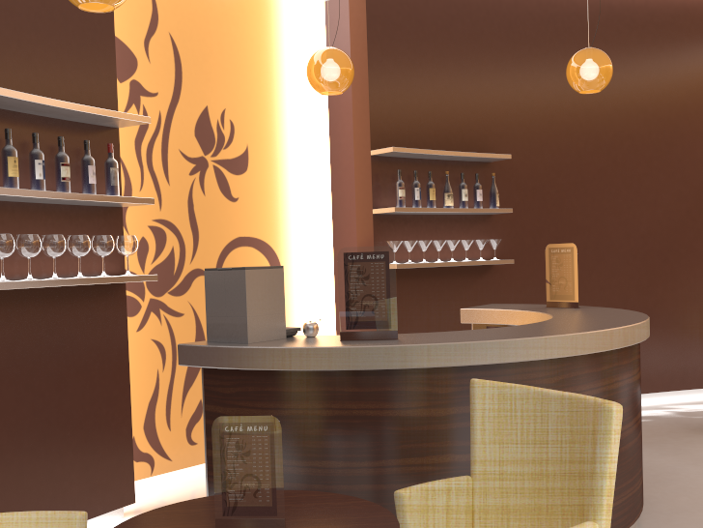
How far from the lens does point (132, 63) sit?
233 inches

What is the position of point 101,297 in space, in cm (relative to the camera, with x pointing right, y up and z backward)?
(-138, -19, -477)

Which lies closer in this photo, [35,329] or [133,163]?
[35,329]

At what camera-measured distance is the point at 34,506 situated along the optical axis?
170 inches

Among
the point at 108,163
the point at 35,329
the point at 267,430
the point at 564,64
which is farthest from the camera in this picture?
the point at 564,64

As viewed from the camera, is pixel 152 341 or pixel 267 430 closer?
pixel 267 430

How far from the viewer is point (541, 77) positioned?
24.7 feet

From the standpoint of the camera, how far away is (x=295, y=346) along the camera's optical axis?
3.61 m

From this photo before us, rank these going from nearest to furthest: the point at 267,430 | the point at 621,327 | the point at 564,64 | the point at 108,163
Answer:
the point at 267,430 < the point at 621,327 < the point at 108,163 < the point at 564,64

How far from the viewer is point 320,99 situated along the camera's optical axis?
285 inches

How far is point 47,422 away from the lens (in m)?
4.42

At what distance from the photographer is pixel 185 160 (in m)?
6.22

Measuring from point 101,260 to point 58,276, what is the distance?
32 cm

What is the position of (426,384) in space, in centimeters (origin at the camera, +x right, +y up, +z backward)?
(32, -51, -359)

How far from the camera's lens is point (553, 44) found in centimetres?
760

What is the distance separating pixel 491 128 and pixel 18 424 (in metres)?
4.58

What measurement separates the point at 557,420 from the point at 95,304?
282 cm

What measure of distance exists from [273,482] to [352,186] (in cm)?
539

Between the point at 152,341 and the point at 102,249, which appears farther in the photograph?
the point at 152,341

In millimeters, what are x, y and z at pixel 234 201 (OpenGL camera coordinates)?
(-887, 470, -6536)

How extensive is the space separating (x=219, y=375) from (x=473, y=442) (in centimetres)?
132

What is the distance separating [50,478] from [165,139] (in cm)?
259

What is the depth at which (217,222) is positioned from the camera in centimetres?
642
